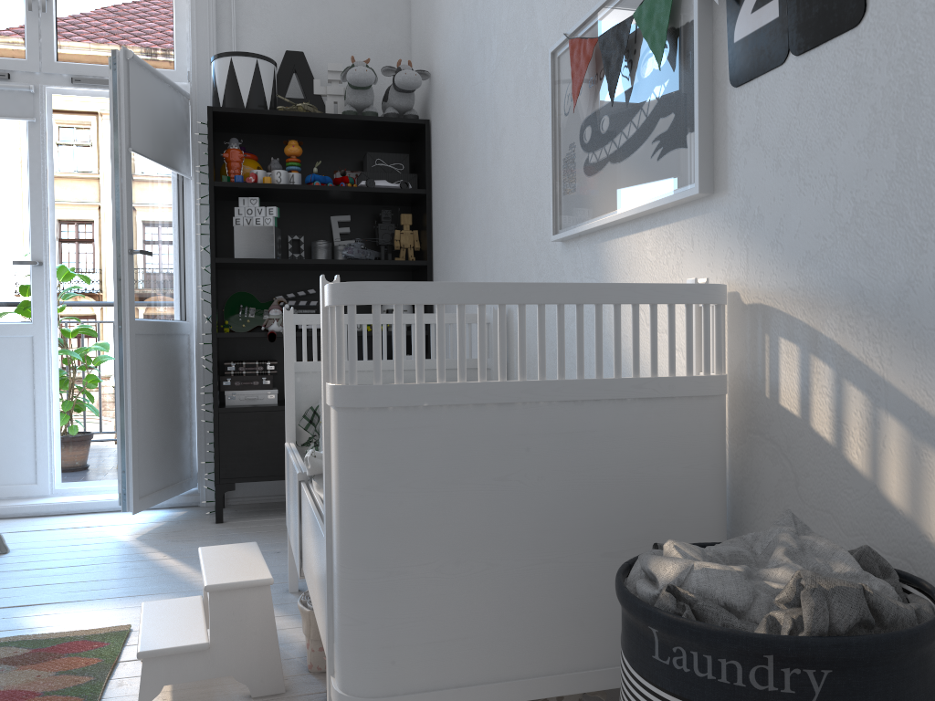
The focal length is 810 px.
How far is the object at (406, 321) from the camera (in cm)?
361.1
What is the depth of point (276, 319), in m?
3.262
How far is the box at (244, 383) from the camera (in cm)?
347.0
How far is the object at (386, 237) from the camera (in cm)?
363.4
